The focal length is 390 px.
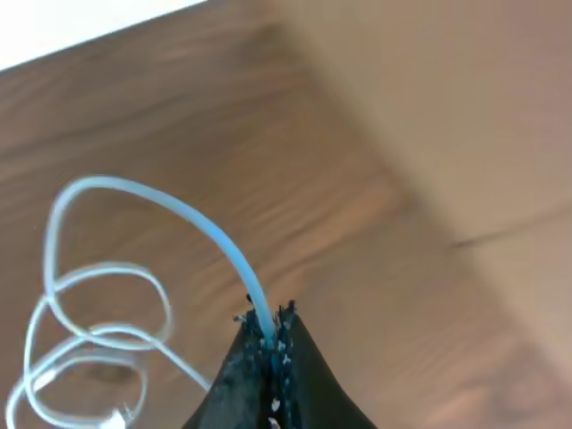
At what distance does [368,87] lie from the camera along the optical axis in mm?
467

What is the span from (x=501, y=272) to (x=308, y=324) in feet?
0.740

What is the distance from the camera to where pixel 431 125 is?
446 mm

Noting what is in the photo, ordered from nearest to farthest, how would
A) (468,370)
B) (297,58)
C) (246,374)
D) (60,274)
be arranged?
1. (246,374)
2. (60,274)
3. (468,370)
4. (297,58)

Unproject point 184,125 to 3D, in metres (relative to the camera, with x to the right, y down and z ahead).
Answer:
(-0.106, -0.092, 0.396)

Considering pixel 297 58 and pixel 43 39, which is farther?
pixel 297 58

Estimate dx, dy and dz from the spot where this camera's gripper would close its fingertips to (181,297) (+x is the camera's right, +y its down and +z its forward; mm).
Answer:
(-88, 40, 248)

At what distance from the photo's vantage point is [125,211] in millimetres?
354

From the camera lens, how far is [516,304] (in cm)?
42.3

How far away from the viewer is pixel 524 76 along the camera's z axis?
34.9 centimetres

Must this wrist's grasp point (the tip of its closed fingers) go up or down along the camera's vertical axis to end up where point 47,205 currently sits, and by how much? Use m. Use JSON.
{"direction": "up", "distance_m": 0.043}

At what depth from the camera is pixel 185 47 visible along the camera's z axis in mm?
426

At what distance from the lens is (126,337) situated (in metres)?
0.321

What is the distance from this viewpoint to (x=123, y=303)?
32.9 centimetres

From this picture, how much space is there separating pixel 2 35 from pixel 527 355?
598mm

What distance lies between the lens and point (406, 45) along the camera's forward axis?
0.420 m

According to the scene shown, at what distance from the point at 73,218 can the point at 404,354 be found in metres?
0.335

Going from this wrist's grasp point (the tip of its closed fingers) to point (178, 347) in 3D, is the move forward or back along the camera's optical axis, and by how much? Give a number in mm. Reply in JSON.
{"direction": "forward", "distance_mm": 234}

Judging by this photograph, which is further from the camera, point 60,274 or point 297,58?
point 297,58

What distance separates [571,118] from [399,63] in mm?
175

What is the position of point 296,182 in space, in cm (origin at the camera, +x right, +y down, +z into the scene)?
(1.0, -3.3, 40.6)

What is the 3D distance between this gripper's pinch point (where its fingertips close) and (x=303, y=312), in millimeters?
278

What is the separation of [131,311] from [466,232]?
35.5cm

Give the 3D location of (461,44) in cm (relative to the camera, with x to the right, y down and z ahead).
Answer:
(16.6, -16.1, 37.5)

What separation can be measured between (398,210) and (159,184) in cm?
25.2

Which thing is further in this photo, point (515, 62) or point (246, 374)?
point (515, 62)

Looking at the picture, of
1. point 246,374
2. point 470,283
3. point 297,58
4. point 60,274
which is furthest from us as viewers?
point 297,58
